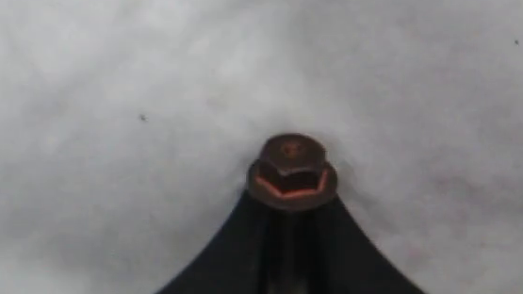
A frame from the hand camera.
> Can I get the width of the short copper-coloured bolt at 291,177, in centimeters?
2.0 cm
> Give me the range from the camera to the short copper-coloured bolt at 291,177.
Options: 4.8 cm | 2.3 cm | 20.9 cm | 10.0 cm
10.0 cm
